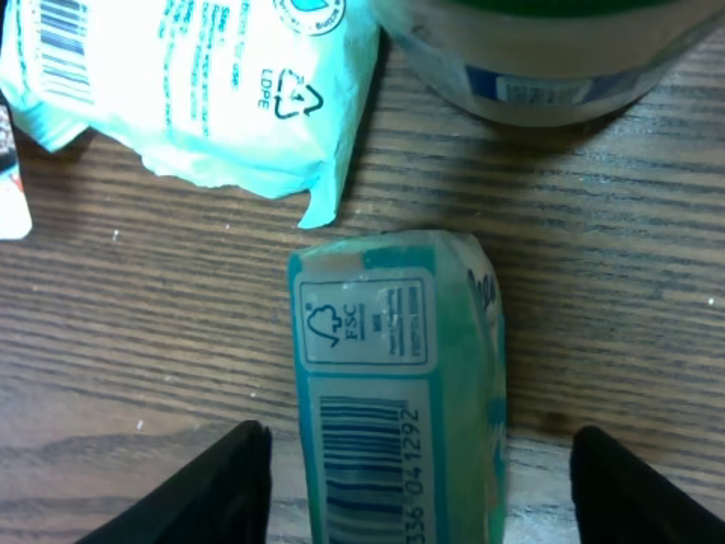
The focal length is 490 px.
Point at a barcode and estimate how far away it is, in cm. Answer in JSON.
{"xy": [358, 420], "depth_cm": 6.4}
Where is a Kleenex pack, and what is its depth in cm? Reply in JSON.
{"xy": [218, 82], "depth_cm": 9.3}
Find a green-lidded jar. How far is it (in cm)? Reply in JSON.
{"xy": [539, 62], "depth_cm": 5.9}
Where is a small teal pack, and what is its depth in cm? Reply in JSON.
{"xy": [396, 296], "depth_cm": 6.1}
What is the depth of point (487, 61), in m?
0.061
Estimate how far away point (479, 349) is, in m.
0.068
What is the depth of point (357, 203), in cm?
11.5
